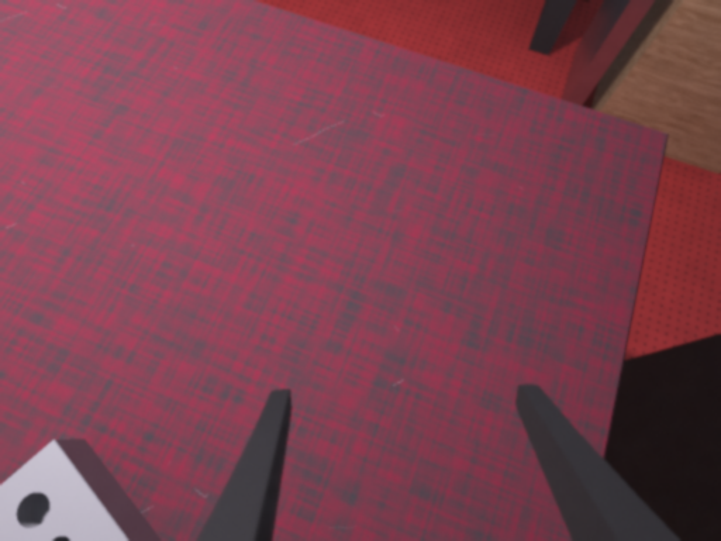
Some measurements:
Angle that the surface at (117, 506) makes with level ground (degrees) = 90
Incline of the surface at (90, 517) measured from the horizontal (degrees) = 0
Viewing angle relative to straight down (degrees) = 20
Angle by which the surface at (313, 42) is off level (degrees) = 0
